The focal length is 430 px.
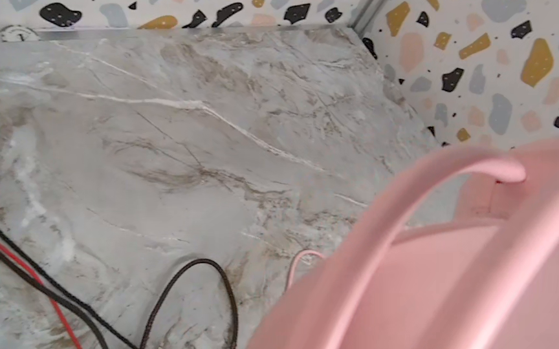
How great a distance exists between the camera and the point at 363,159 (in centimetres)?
65.0

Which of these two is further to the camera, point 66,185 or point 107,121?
point 107,121

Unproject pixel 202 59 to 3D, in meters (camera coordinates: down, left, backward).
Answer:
(-0.138, 0.106, -0.604)

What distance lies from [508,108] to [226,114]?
48.7 centimetres

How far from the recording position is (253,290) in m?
0.429

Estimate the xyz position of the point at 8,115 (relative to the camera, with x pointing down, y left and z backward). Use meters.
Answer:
(-0.052, 0.264, -0.411)

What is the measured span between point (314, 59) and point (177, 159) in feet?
1.134

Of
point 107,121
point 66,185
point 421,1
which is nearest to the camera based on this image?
point 66,185

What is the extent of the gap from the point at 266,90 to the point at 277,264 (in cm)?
26.1

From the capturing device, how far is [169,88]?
0.541 meters

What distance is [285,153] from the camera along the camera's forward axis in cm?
57.4

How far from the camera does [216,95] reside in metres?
0.574

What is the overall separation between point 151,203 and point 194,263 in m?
0.077

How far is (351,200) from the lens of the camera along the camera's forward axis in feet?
1.913

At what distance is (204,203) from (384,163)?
315 millimetres

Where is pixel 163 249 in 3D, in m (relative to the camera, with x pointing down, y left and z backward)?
(0.070, 0.114, -0.407)

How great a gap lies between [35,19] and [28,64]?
82 millimetres

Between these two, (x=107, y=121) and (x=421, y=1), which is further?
(x=421, y=1)

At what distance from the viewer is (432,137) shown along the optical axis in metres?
0.785

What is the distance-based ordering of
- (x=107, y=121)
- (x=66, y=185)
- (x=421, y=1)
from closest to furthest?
1. (x=66, y=185)
2. (x=107, y=121)
3. (x=421, y=1)

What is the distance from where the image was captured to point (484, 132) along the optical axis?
31.49 inches

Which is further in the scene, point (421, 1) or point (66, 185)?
point (421, 1)

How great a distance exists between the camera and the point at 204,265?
1.370ft
